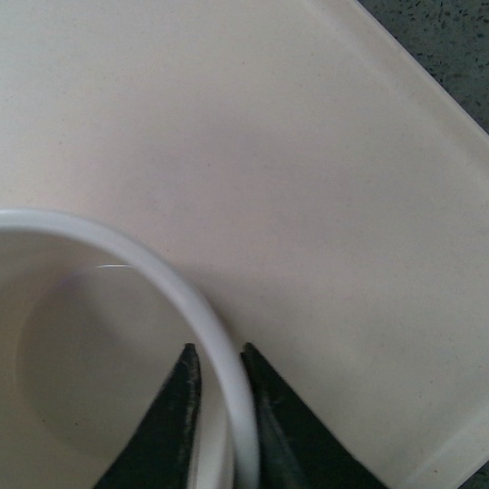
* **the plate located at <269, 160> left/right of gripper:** Right.
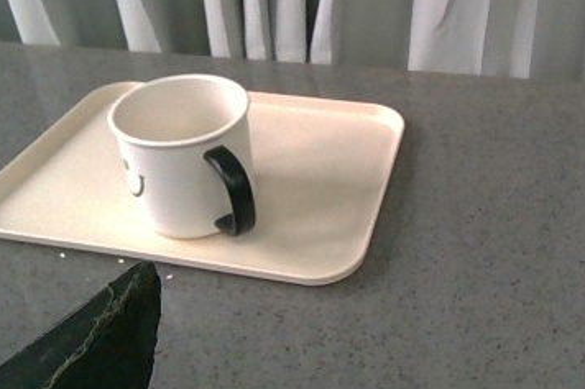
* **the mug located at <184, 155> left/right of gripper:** Left.
